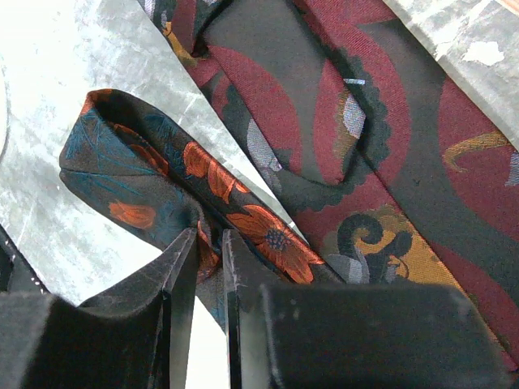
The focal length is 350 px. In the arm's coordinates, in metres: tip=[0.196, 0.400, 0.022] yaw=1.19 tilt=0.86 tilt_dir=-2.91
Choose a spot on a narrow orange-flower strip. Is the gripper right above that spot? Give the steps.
Narrow orange-flower strip: at (283, 249)
Where the gripper would land: (210, 237)
Gap right in the picture ≈ 0.032 m
Gap up in the picture ≈ 0.000 m
Picture right, in the arm's axes = (cos(yaw), sin(yaw)) = (cos(1.19), sin(1.19)) = (0.372, 0.928)
Picture up, in the arm's axes = (-sin(yaw), cos(yaw)) = (-0.928, 0.372)
Move = gap right × picture right + gap up × picture up = 0.032 × (0.372, 0.928) + 0.000 × (-0.928, 0.372) = (0.012, 0.030) m
Goal = tip + move = (0.196, 0.400) + (0.012, 0.030) = (0.208, 0.430) m
Distance to move = √(0.012² + 0.030²) = 0.032 m
Lined up (within 0.02 m)? 0.032 ≥ 0.02, so no
